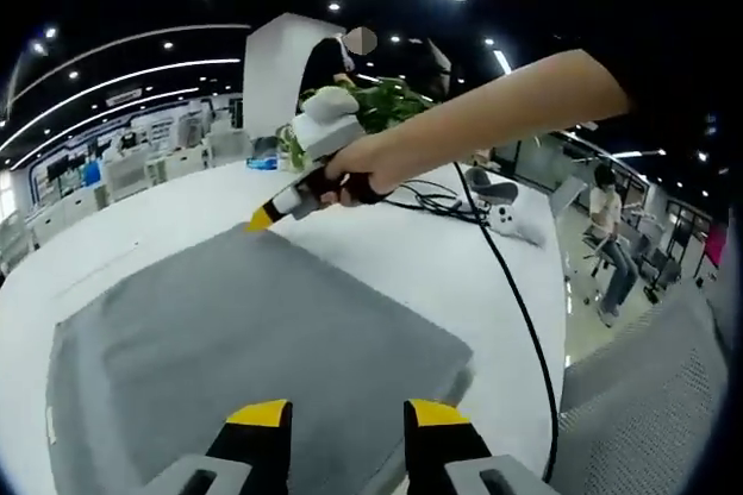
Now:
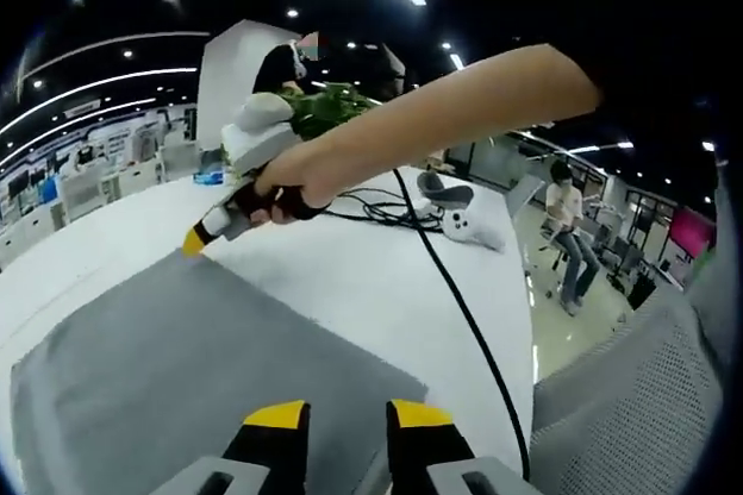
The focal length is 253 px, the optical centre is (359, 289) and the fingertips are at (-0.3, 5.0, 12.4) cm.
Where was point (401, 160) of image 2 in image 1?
[457, 152]
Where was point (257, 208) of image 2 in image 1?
[327, 191]
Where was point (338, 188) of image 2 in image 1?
[403, 177]
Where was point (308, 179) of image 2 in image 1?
[377, 167]
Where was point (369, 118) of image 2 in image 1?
[433, 114]
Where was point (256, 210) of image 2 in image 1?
[326, 192]
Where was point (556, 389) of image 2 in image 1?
[587, 372]
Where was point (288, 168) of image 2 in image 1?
[358, 156]
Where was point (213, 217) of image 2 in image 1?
[284, 197]
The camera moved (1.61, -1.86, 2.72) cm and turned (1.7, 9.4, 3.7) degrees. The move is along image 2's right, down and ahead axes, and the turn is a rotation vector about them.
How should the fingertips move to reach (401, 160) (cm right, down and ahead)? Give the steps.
Match in image 1: (457, 152)
Lens distortion: too large to triangulate
Estimated depth ~ 17.6 cm
Right of the camera ~ 3.3 cm
Down from the camera ~ -10.0 cm
Offset = (right, down, depth) - fingertips = (3.3, -10.0, 17.6) - (-0.3, 5.0, 12.4) = (3.6, -15.0, 5.2) cm
If I closed now, would that point be between the fingertips? no
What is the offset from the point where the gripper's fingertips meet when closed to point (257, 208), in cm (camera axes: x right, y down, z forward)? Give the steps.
Match in image 1: (327, 191)
Lens distortion: too large to triangulate
Estimated depth ~ 22.4 cm
Right of the camera ~ -9.9 cm
Down from the camera ~ -7.8 cm
Offset = (right, down, depth) - fingertips = (-9.9, -7.8, 22.4) - (-0.3, 5.0, 12.4) = (-9.6, -12.8, 10.0) cm
If I closed now, would that point be between the fingertips? no
